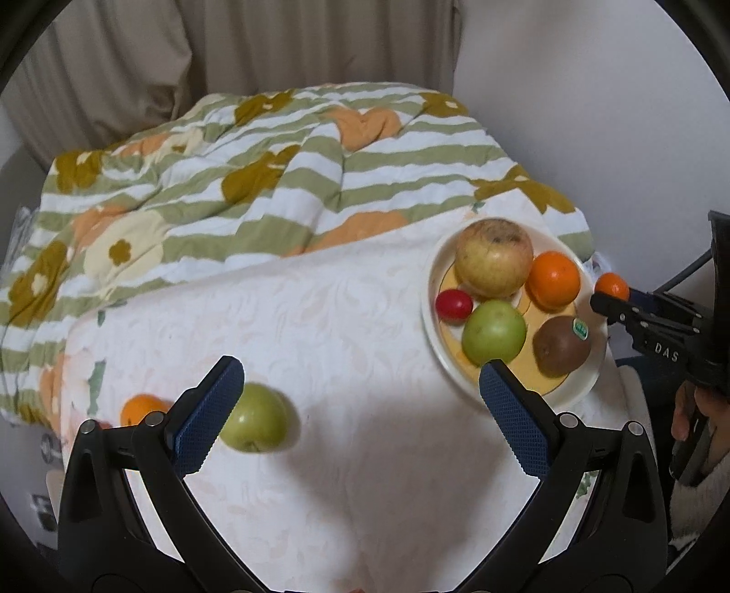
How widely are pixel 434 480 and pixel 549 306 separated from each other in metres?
0.187

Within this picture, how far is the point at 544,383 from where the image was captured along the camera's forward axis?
202mm

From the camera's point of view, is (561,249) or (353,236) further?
(353,236)

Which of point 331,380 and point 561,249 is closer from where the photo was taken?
point 331,380

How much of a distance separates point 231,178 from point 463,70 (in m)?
1.044

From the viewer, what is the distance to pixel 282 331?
0.779ft

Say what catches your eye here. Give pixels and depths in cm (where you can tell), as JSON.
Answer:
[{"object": "small mandarin", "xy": [613, 285]}, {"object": "striped flowered quilt", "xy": [274, 174], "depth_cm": 57.4}, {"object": "loose green apple", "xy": [254, 417], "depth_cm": 15.7}, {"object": "brown kiwi", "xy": [560, 348], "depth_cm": 18.4}, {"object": "yellow-red apple", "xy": [493, 257], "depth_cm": 20.4}, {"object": "loose orange", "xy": [140, 407], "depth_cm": 15.1}]

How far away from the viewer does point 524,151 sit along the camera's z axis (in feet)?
2.594

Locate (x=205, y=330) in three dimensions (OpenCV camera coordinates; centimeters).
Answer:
(-15.1, 4.9, 23.5)

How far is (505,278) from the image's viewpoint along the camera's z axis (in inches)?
8.06

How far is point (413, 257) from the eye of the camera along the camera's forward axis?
0.281 m

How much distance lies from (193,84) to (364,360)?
128.8 centimetres

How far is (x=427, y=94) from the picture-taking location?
2.874 feet

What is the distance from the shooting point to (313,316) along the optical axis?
24.5 cm

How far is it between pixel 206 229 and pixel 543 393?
0.642 metres

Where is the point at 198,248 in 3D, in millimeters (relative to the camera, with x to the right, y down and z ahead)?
(-339, -62, 504)

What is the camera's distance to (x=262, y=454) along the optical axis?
0.181 meters

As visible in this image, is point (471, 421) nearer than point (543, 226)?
Yes
